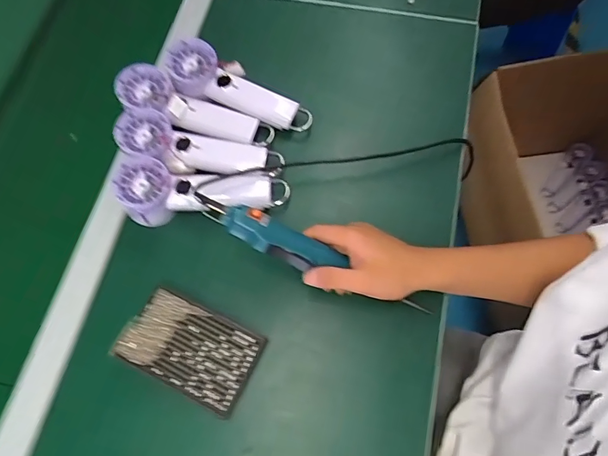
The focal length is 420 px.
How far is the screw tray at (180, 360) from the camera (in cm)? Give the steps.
Opposite edges: (129, 320), (247, 383)
True span ≈ 14.5 cm
Apparent span = √((247 − 129)² + (383 − 320)²) = 134 px
Depth = focal length × true span / apparent span = 420 × 14.5 / 134 = 45.4 cm
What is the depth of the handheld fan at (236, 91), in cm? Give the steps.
Opposite edges: (172, 46), (301, 131)
True span ≈ 20.1 cm
Apparent span = √((301 − 172)² + (131 − 46)²) = 154 px
Depth = focal length × true span / apparent span = 420 × 20.1 / 154 = 54.8 cm
